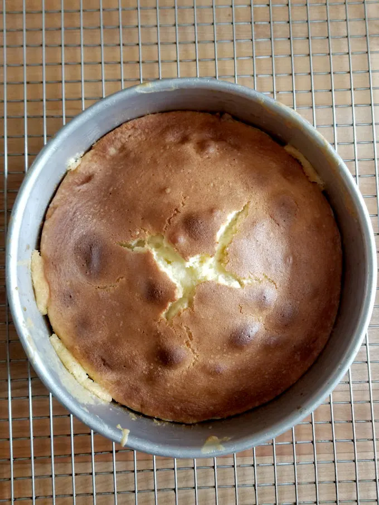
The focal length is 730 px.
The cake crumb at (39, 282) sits four hundred sixty-eight millimetres from the camera.
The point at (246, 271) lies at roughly four hundred forty-four millimetres from the camera.
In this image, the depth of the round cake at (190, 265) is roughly four hundred forty-four millimetres.
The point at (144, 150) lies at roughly four hundred sixty-eight millimetres from the camera.
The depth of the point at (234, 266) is four hundred forty-one millimetres.
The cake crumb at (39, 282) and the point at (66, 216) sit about forty-five millimetres from each other.
